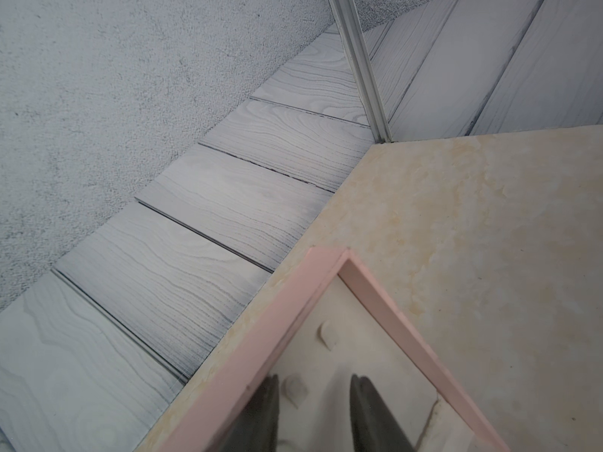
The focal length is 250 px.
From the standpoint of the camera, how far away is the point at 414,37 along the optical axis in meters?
0.525

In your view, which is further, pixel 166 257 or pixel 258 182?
pixel 258 182

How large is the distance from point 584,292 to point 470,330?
0.104 m

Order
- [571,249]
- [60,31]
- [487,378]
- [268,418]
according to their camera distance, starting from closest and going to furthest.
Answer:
[268,418] < [487,378] < [571,249] < [60,31]

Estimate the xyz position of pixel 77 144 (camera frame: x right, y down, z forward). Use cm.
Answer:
(-36.8, -12.4, 42.5)

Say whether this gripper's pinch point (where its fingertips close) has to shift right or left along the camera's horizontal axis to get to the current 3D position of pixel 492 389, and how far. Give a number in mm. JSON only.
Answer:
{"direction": "right", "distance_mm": 171}

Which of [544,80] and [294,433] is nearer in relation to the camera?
[294,433]

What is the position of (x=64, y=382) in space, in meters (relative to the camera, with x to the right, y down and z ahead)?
(-0.333, 0.205, 0.349)

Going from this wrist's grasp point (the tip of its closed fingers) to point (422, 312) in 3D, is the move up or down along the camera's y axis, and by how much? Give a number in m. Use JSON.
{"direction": "down", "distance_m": 0.041}

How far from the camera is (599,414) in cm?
17.9

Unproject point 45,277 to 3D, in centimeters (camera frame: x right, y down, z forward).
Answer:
(-41.8, 8.0, 41.5)

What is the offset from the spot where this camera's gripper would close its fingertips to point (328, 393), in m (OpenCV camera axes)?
(0.009, 0.006, 0.002)

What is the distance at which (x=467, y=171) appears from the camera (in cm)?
40.1

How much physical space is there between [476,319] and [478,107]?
413 mm

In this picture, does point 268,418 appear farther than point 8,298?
No

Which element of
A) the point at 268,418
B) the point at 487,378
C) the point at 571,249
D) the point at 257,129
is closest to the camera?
the point at 268,418

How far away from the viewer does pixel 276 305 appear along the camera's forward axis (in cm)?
9.7

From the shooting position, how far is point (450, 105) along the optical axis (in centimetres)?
52.1

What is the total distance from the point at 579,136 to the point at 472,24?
0.843ft

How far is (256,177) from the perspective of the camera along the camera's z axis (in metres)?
0.506

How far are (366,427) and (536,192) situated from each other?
0.396m

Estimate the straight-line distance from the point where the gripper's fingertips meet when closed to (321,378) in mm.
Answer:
6

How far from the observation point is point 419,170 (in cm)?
45.7

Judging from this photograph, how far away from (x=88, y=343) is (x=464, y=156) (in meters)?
0.654

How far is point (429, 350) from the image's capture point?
114 millimetres

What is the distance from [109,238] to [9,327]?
174mm

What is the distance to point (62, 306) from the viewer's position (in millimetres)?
396
